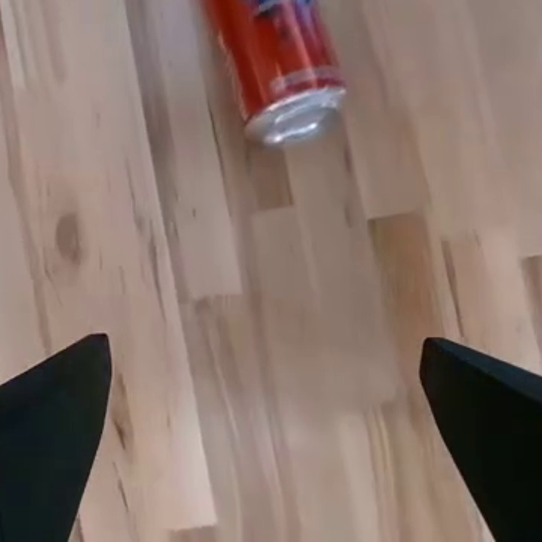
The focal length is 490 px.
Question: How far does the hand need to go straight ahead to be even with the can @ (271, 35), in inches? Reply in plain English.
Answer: The can @ (271, 35) lies ahead of the gripper tips, along the gripper axis, by 7.8 inches.

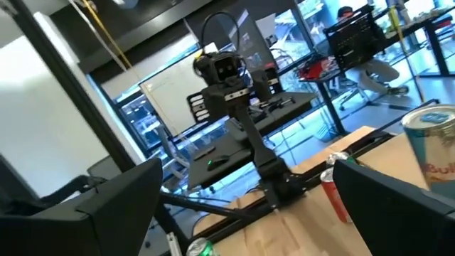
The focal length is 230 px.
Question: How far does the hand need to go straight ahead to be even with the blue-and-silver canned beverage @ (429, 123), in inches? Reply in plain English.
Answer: The blue-and-silver canned beverage @ (429, 123) lies ahead of the gripper tips, along the gripper axis, by 5.6 inches.

